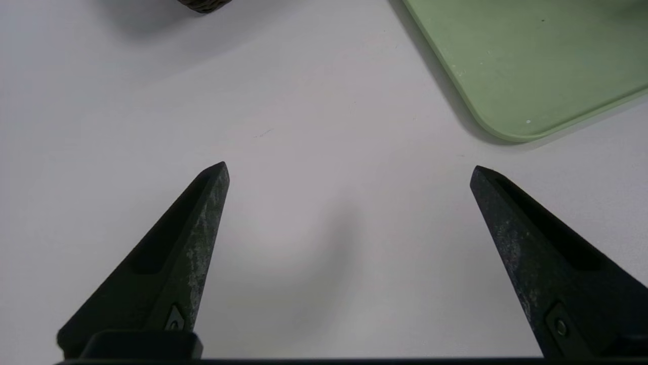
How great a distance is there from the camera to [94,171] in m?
0.281

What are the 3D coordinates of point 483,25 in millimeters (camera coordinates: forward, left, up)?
(257, -127, 126)

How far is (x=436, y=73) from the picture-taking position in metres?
0.255

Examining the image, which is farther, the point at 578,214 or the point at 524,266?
the point at 578,214

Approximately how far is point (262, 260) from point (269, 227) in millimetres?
25

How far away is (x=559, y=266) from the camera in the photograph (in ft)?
0.249

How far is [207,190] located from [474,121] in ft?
0.679

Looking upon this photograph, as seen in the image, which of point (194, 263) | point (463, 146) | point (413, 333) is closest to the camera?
point (194, 263)

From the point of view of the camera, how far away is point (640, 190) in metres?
0.209

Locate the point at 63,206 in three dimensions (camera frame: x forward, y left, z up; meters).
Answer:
(0.276, 0.223, -0.018)

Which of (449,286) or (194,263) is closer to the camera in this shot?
(194,263)

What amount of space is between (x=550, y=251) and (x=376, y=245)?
15.0cm

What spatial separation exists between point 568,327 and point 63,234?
335 mm

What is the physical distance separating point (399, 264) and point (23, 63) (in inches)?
16.37

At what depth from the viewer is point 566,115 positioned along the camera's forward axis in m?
0.228

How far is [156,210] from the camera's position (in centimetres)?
26.1

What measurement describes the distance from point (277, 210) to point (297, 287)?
5.8cm

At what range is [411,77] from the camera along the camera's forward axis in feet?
0.844

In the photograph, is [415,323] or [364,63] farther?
[364,63]

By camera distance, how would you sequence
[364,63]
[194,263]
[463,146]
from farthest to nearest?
[364,63]
[463,146]
[194,263]

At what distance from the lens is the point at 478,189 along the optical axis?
4.63 inches

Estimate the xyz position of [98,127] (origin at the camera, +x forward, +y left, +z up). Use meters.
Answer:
(0.294, 0.204, 0.052)

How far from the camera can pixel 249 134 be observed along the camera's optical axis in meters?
0.267
